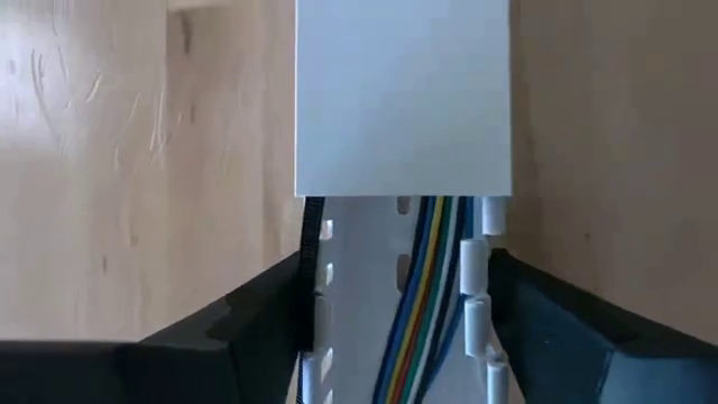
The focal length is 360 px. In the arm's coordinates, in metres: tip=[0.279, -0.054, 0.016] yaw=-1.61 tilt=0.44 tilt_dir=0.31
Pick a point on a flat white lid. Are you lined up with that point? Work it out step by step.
Flat white lid: pixel (402, 94)
Going straight down, the gripper lands at: (401, 260)
Error right in the picture ≈ 0.004 m
Error up in the picture ≈ 0.043 m
Picture right, in the arm's axes = (cos(yaw), sin(yaw)) = (cos(-1.61), sin(-1.61)) = (-0.039, -0.999)
Picture up, in the arm's axes = (-sin(yaw), cos(yaw)) = (0.999, -0.039)
Move = error right * picture right + error up * picture up = 0.004 * (-0.039, -0.999) + 0.043 * (0.999, -0.039) = (0.043, -0.006) m
Target = tip + move = (0.279, -0.054) + (0.043, -0.006) = (0.322, -0.060) m
Length of the move = sqrt(0.043^2 + (-0.006)^2) = 0.043 m
Lined up (within 0.02 m)? 0.043 >= 0.02, so no
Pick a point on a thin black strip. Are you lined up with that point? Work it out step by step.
Thin black strip: pixel (311, 265)
Going straight down, the gripper lands at: (401, 260)
Error right in the picture ≈ -0.020 m
Error up in the picture ≈ 0.002 m
Picture right, in the arm's axes = (cos(yaw), sin(yaw)) = (cos(-1.61), sin(-1.61)) = (-0.039, -0.999)
Picture up, in the arm's axes = (-sin(yaw), cos(yaw)) = (0.999, -0.039)
Move = error right * picture right + error up * picture up = -0.020 * (-0.039, -0.999) + 0.002 * (0.999, -0.039) = (0.003, 0.020) m
Target = tip + move = (0.279, -0.054) + (0.003, 0.020) = (0.282, -0.034) m
Length of the move = sqrt(0.003^2 + 0.020^2) = 0.02022 m
Lined up (within 0.02 m)? 0.02022 >= 0.02, so no
